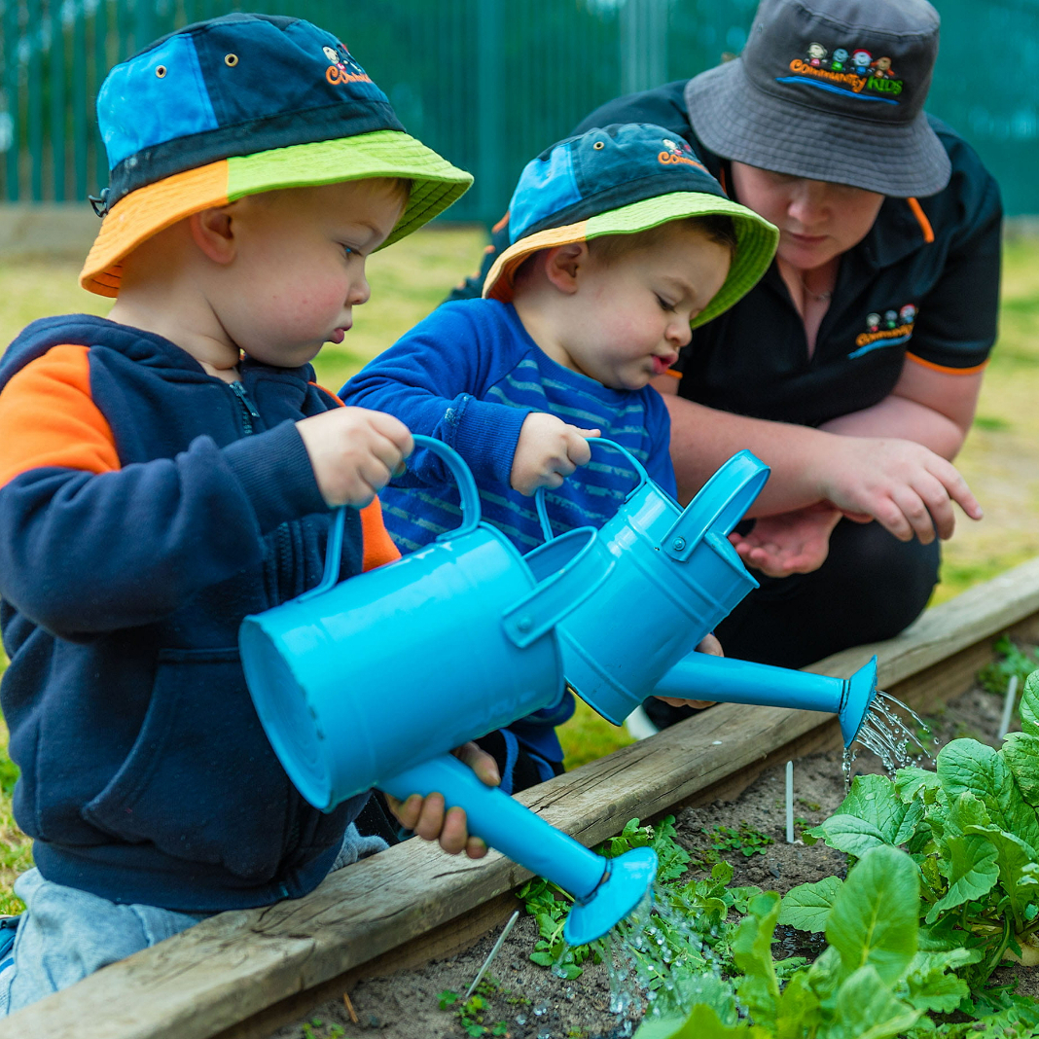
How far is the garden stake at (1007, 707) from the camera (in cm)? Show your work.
Endpoints: (1015, 675), (1000, 740)
True size ≈ 13.2 cm
Size in the image = √((1015 - 1000)² + (740 - 675)²) = 67 px
Focal length ≈ 1360 px
Depth = focal length × true size / size in the image = 1360 × 13.2 / 67 = 267.9 cm
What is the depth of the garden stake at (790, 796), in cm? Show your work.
Endpoints: (788, 760), (790, 843)
True size ≈ 12.5 cm
Size in the image = √((790 - 788)² + (843 - 760)²) = 83 px
Depth = focal length × true size / size in the image = 1360 × 12.5 / 83 = 204.8 cm
